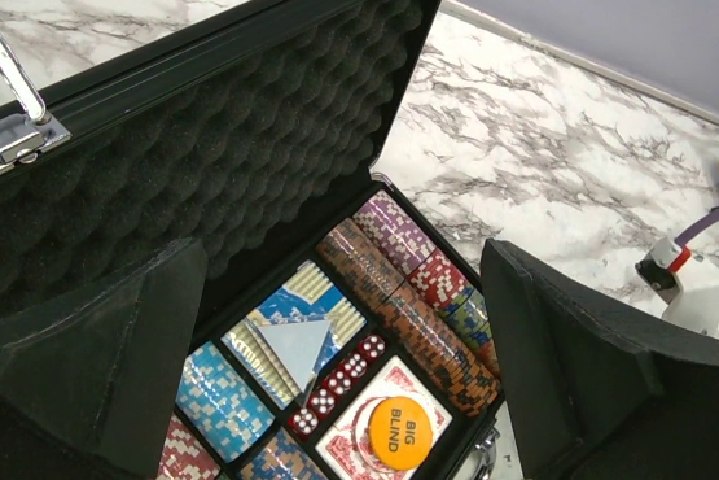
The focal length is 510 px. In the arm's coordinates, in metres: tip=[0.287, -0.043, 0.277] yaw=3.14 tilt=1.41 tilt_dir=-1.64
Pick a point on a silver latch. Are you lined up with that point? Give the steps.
Silver latch: pixel (11, 142)
Where the gripper would land if lowered straight down: (231, 375)
Offset right in the image ~ -0.096 m
Offset up in the image ~ 0.027 m
Image right, in the arm's axes = (cos(yaw), sin(yaw)) = (cos(3.14), sin(3.14)) = (-1.000, 0.002)
Image up, in the arm's axes = (-sin(yaw), cos(yaw)) = (-0.002, -1.000)
Move = offset right * image right + offset up * image up = -0.096 * (-1.000, 0.002) + 0.027 * (-0.002, -1.000) = (0.096, -0.027) m
Target = tip + move = (0.287, -0.043) + (0.096, -0.027) = (0.383, -0.070) m
Distance to move = sqrt(0.096**2 + (-0.027)**2) = 0.100 m
Lined up (within 0.02 m)? 0.100 >= 0.02, so no
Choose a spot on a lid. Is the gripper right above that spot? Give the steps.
Lid: pixel (235, 129)
Where the gripper would land if lowered straight down: (231, 375)
Offset right in the image ~ -0.029 m
Offset up in the image ~ 0.096 m
Image right, in the arm's axes = (cos(yaw), sin(yaw)) = (cos(3.14), sin(3.14)) = (-1.000, 0.002)
Image up, in the arm's axes = (-sin(yaw), cos(yaw)) = (-0.002, -1.000)
Move = offset right * image right + offset up * image up = -0.029 * (-1.000, 0.002) + 0.096 * (-0.002, -1.000) = (0.029, -0.096) m
Target = tip + move = (0.287, -0.043) + (0.029, -0.096) = (0.316, -0.139) m
Distance to move = sqrt(0.029**2 + (-0.096)**2) = 0.100 m
Lined up (within 0.02 m)? 0.100 >= 0.02, so no
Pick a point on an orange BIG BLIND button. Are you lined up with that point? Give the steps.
Orange BIG BLIND button: pixel (399, 422)
Where the gripper would land if lowered straight down: (231, 375)
Offset right in the image ~ 0.123 m
Offset up in the image ~ -0.023 m
Image right, in the arm's axes = (cos(yaw), sin(yaw)) = (cos(3.14), sin(3.14)) = (-1.000, 0.002)
Image up, in the arm's axes = (-sin(yaw), cos(yaw)) = (-0.002, -1.000)
Move = offset right * image right + offset up * image up = 0.123 * (-1.000, 0.002) + (-0.023) * (-0.002, -1.000) = (-0.123, 0.023) m
Target = tip + move = (0.287, -0.043) + (-0.123, 0.023) = (0.164, -0.020) m
Distance to move = sqrt((-0.123)**2 + 0.023**2) = 0.125 m
Lined up (within 0.02 m)? 0.125 >= 0.02, so no
